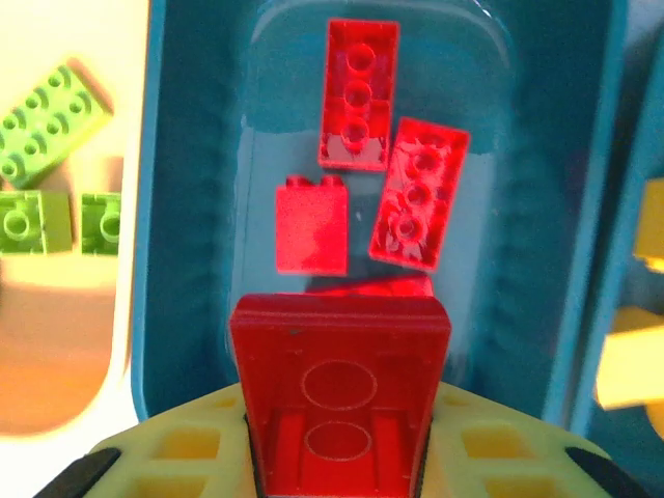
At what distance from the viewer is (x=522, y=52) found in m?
0.193

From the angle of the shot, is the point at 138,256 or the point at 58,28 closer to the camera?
the point at 138,256

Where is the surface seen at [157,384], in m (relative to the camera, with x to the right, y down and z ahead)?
(-0.071, 0.053, 0.164)

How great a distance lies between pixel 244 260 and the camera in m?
0.215

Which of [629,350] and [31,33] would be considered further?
[31,33]

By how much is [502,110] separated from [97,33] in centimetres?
21.0

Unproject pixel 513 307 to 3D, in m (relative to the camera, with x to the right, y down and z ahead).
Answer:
(0.083, 0.025, 0.187)

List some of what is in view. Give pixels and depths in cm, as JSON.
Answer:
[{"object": "teal tray", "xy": [187, 208], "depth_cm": 17.3}, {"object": "red brick", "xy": [340, 394], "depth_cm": 6.7}]

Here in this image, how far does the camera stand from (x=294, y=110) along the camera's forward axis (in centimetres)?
20.6

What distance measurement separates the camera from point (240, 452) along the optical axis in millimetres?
61

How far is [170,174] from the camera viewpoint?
0.159 metres

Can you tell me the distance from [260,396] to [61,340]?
8.42 inches

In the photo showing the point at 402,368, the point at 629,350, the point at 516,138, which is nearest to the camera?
the point at 402,368

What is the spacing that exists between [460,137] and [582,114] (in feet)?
0.159

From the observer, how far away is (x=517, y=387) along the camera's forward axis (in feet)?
0.568

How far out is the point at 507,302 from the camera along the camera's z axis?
0.630 ft

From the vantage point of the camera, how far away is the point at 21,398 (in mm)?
188

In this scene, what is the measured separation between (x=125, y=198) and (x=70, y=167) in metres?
0.095
